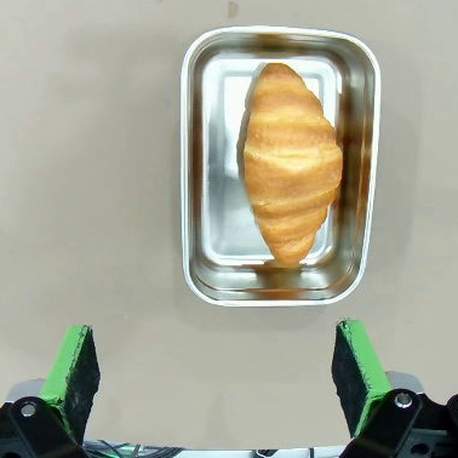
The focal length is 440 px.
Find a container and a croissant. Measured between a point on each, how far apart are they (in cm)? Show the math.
Container: at (229, 267), depth: about 35.0 cm
Croissant: at (291, 149), depth: about 28.0 cm
Difference in the image plane: about 9.2 cm
Depth difference = 35.0 - 28.0 = 7.0 cm
Total distance = sqrt(difference in the image plane^2 + depth difference^2) = sqrt(9.2^2 + 7.0^2) = 11.6 cm
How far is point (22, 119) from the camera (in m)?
0.320
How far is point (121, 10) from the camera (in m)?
0.296
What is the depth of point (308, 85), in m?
0.306
